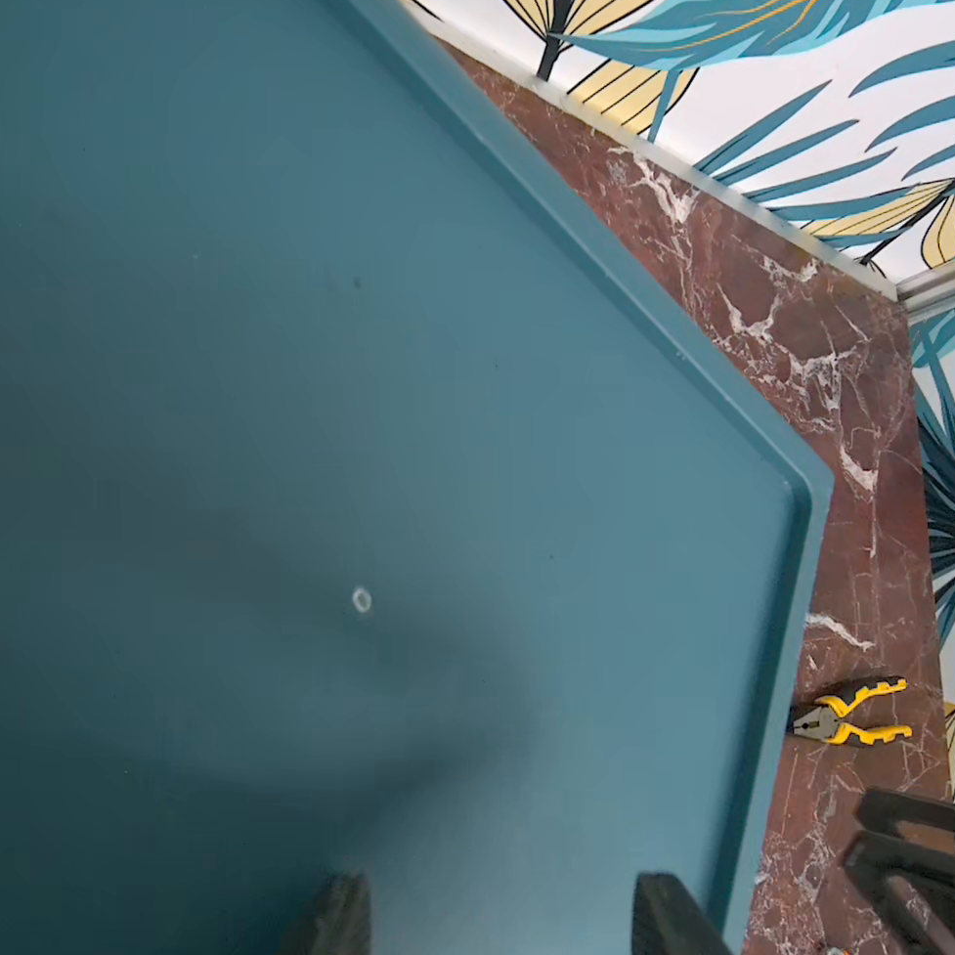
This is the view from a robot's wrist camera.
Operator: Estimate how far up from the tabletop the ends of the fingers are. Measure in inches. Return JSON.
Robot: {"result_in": 0.9}
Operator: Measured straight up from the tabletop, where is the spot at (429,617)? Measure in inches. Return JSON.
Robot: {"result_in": 0.0}
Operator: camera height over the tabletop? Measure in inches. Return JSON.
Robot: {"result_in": 4.4}
